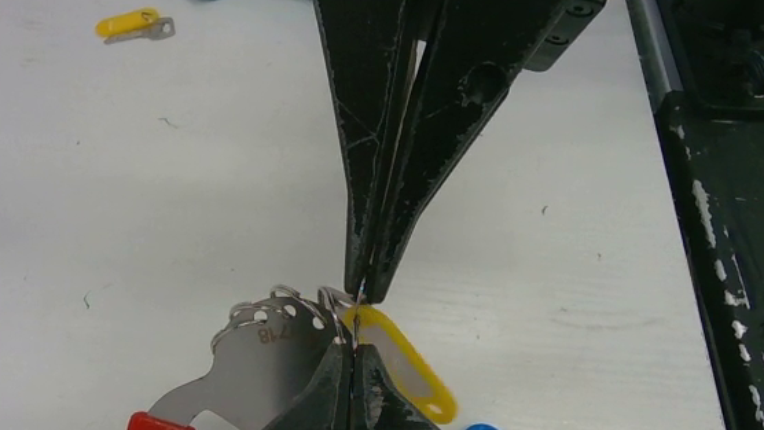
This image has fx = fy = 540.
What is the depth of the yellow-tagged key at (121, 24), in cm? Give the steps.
True size ~ 4.8 cm
Edges: (97, 31), (158, 14)
Size in the image = sqrt((158 - 97)**2 + (31 - 14)**2) = 63 px
Depth = focal length * true size / size in the image = 540 * 4.8 / 63 = 41.1 cm
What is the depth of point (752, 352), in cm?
24.4
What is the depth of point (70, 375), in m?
0.253
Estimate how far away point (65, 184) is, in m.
0.322
